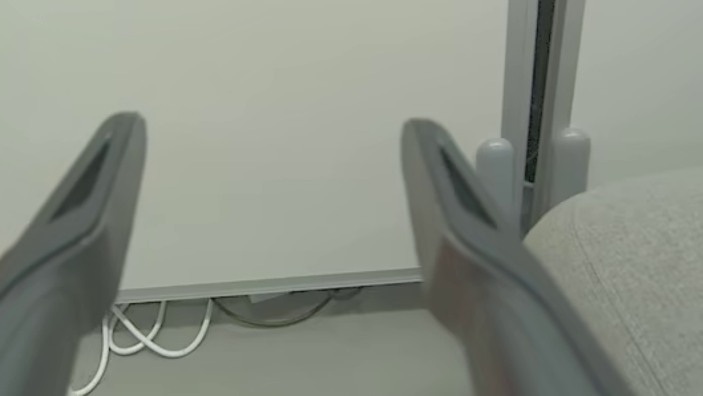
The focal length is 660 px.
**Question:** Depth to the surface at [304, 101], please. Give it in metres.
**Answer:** 0.658 metres.

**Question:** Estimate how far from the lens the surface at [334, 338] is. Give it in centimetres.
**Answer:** 81.1 centimetres.

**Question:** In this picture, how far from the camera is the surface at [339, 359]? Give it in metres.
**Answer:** 0.787 metres.

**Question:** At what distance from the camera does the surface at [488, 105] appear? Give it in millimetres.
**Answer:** 686 millimetres.

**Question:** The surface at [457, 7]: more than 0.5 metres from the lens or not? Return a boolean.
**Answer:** True

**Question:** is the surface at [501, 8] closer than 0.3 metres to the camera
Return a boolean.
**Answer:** False

